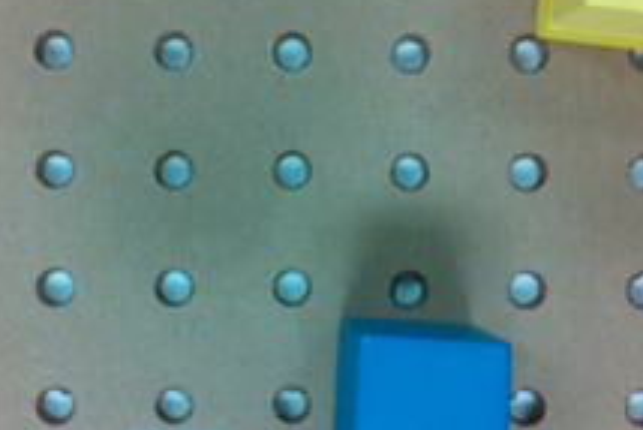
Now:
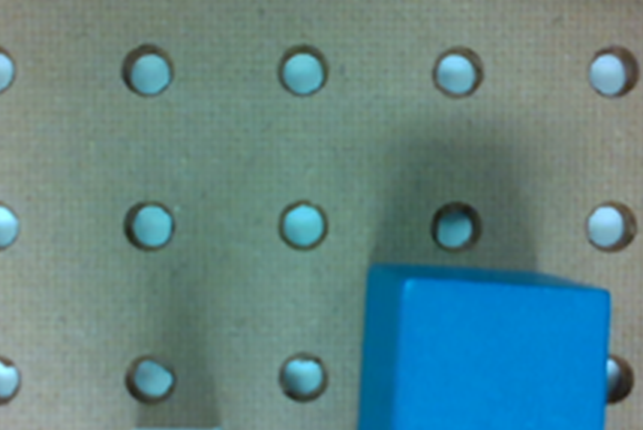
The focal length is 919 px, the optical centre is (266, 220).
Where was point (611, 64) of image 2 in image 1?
[526, 166]
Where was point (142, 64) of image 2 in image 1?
[170, 164]
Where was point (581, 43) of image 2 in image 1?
[503, 150]
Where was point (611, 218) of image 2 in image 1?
[528, 282]
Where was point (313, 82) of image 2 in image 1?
[300, 178]
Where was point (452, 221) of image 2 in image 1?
[406, 284]
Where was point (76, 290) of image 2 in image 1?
[118, 336]
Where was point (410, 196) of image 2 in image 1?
[373, 266]
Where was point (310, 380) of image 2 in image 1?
[298, 406]
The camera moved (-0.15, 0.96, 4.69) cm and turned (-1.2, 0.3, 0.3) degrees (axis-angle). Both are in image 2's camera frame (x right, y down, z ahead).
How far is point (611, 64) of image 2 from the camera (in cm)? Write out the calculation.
In image 1: (526, 166)
Lens distortion: small
Without the rotation = (526, 166) rotated by (1.2, -0.3, -0.3) degrees = (521, 145)
Disparity in x = 521 − 611 = -90 px
Pixels from centre = 521 − 266 = 255 px
Depth = (focal length × move right − pixels from centre × move ahead) ÷ disparity = (919 × (-0.15) − 255 × 4.69) ÷ (-90) = (-137.85 − 1195.95) ÷ (-90) = -1333.8 ÷ (-90) = 14.8 cm
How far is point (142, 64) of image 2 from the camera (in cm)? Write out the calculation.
In image 1: (170, 164)
Lens distortion: small
Without the rotation = (170, 164) rotated by (1.2, -0.3, -0.3) degrees = (165, 145)
Disparity in y = 145 − 64 = 81 px
Pixels from centre = 145 − 220 = -75 px
Depth = (focal length × move down − pixels from centre × move ahead) ÷ disparity = (919 × 0.96 − (-75) × 4.69) ÷ 81 = (882.24 − (-351.75)) ÷ 81 = 1233.99 ÷ 81 = 15.2 cm
